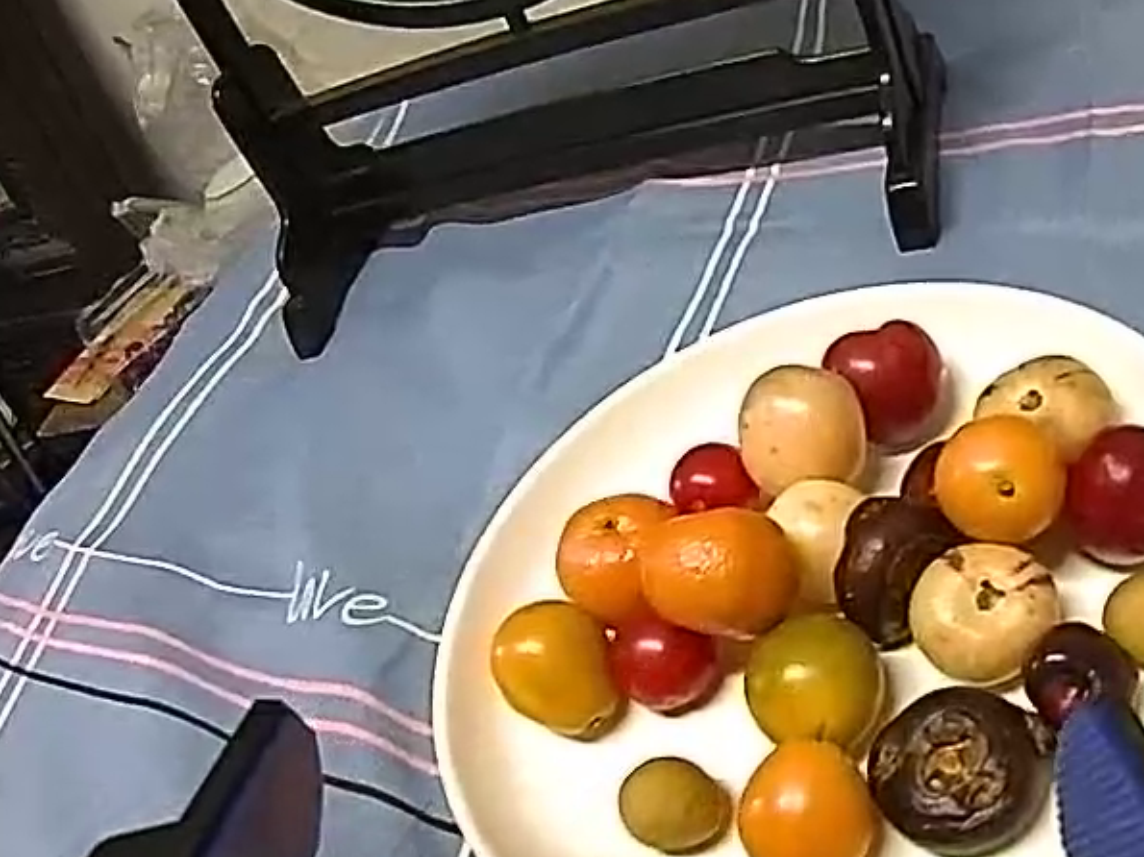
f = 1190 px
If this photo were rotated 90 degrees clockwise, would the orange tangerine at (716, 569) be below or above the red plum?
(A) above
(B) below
(A) above
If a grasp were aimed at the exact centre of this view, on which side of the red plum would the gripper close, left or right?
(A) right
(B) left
(B) left
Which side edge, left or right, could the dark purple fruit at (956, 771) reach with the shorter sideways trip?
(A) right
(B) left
(A) right
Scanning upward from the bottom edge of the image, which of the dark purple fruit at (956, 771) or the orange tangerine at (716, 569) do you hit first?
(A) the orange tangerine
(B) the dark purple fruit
(B) the dark purple fruit
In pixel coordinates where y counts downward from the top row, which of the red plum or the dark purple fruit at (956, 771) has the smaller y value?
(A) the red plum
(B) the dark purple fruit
(A) the red plum
